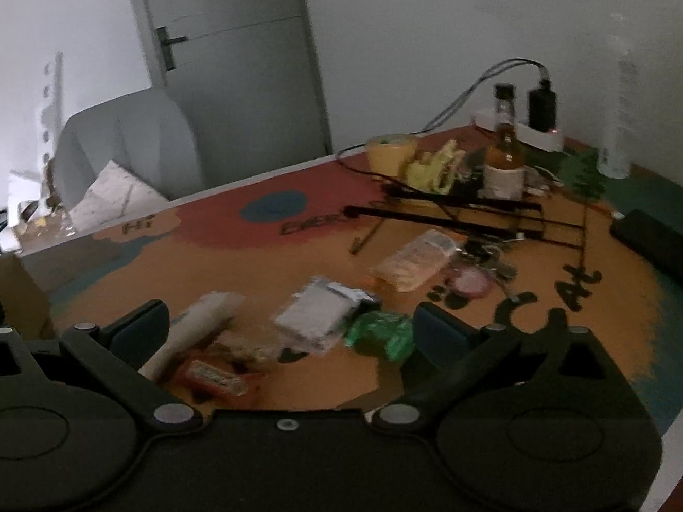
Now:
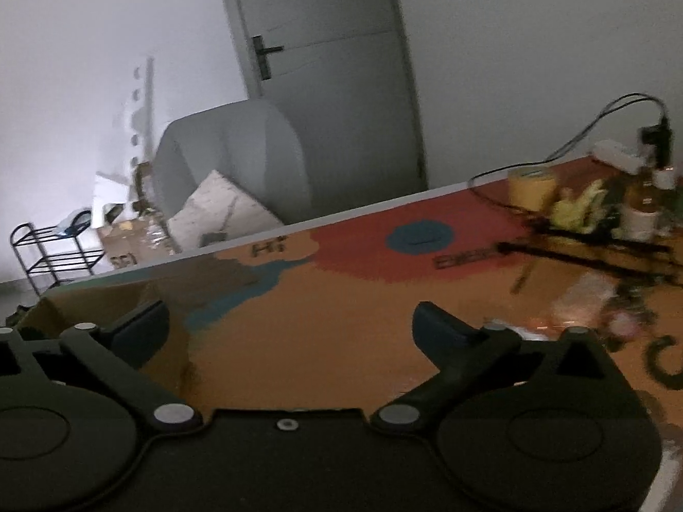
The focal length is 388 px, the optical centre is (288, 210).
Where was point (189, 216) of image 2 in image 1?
[88, 206]
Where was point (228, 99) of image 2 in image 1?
[130, 89]
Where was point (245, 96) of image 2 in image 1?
[148, 87]
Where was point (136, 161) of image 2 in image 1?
[47, 157]
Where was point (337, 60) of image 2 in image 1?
[240, 48]
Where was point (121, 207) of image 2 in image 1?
[36, 204]
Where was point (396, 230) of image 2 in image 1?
[254, 202]
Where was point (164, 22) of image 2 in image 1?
[73, 18]
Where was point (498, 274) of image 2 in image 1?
[341, 236]
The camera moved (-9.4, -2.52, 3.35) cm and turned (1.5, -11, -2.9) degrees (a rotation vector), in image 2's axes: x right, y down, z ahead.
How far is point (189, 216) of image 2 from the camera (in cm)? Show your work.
Match in image 1: (88, 206)
Lens distortion: too large to triangulate
Depth ≈ 111.1 cm
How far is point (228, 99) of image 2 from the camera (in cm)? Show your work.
Match in image 1: (130, 89)
Lens distortion: too large to triangulate
Depth ≈ 192.0 cm
